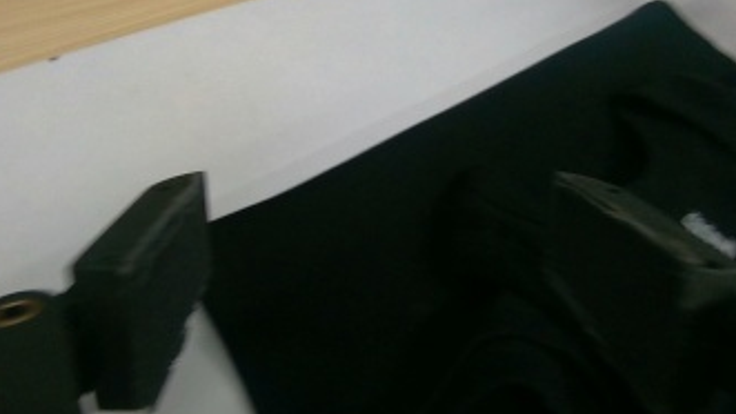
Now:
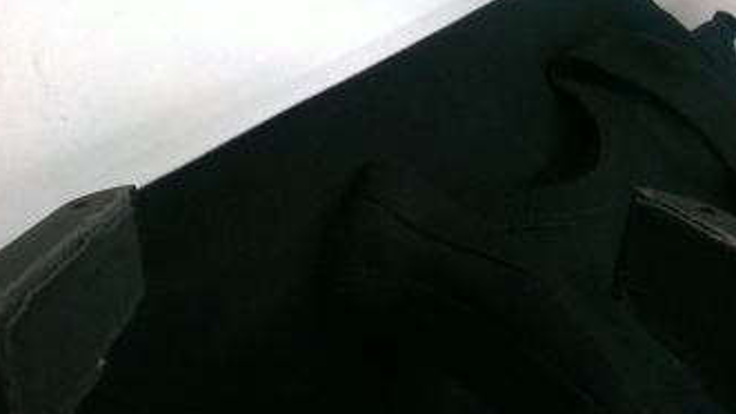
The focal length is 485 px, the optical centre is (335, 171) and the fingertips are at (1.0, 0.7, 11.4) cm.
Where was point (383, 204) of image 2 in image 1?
[480, 193]
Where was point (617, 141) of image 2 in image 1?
[666, 161]
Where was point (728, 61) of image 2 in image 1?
out of view
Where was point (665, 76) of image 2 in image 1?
[711, 111]
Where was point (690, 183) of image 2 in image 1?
[722, 196]
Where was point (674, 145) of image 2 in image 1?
[718, 167]
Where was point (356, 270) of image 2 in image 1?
[461, 235]
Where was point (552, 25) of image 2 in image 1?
[620, 66]
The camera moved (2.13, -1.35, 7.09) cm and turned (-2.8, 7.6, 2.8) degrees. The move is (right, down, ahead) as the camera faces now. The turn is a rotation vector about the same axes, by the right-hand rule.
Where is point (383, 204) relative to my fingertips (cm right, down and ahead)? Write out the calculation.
In image 1: (480, 193)
Lens distortion: small
Without the rotation = (480, 193) rotated by (2.8, -7.6, -2.8) degrees = (412, 164)
Parallax in y = 164 - 204 = -40 px
Pixels from centre = 164 - 171 = -7 px
Depth = (focal length * move down - pixels from centre * move ahead) / parallax = (485 * (-1.35) - (-7) * 7.09) / (-40) = (-654.75 - (-49.63)) / (-40) = -605.12 / (-40) = 15.1 cm
Right of the camera = (x - centre x) * depth / focal length = (383 - 335) * 15.1 / 485 = 1.5 cm
Down from the camera = (y - centre y) * depth / focal length = (204 - 171) * 15.1 / 485 = 1.0 cm
From the fingertips = (right, down, depth) - fingertips = (1.5, 1.0, 15.1) - (1.0, 0.7, 11.4) = (0.5, 0.3, 3.7) cm
Would the fingertips close on that exact spot? no
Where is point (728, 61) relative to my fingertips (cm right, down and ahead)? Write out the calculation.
In image 1: out of view, so can't triangulate
Depth ≈ 25.5 cm
Right of the camera ≈ 20.9 cm
Down from the camera ≈ -5.9 cm
From the fingertips = (right, down, depth) - fingertips = (20.9, -5.9, 25.5) - (1.0, 0.7, 11.4) = (19.9, -6.6, 14.1) cm
Would the fingertips close on that exact spot? no
